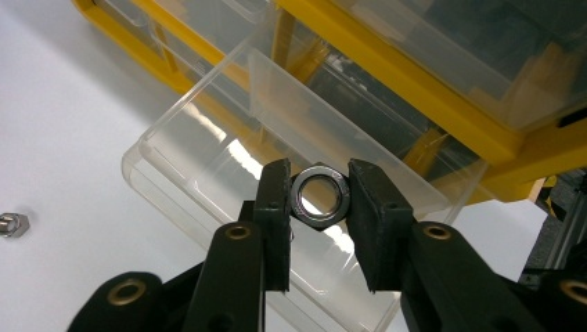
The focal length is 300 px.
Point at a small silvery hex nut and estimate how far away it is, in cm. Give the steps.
Location: (15, 224)
Endpoints: (14, 213), (14, 237)
Apparent size = 237 - 213 = 24 px
Actual size ≈ 2.1 cm
Distance from the camera = focal length × actual size / apparent size = 300 × 2.1 / 24 = 26.2 cm
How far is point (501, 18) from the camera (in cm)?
9.3
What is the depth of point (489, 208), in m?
0.347
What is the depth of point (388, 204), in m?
0.076
